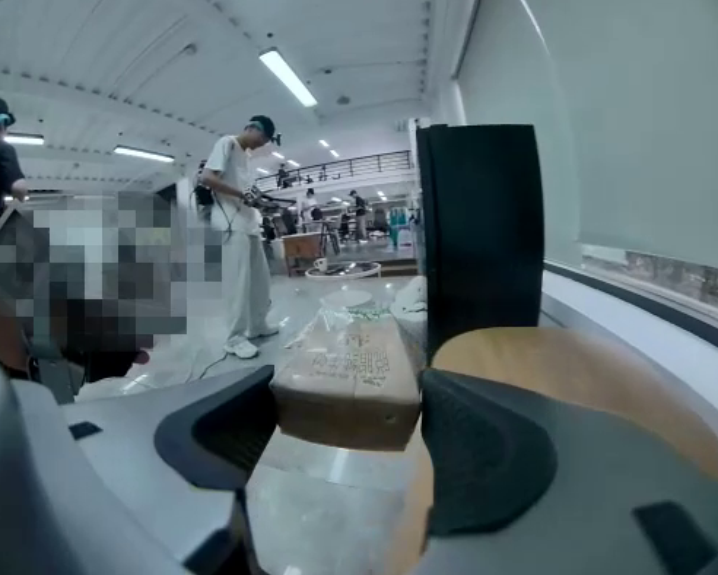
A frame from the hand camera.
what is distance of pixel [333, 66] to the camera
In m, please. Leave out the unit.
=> 1.93
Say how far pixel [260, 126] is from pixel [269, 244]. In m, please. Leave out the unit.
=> 3.32
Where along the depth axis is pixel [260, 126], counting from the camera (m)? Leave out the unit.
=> 1.23
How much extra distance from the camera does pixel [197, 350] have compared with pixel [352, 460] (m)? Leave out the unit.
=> 0.76
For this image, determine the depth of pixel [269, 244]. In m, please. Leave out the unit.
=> 4.33
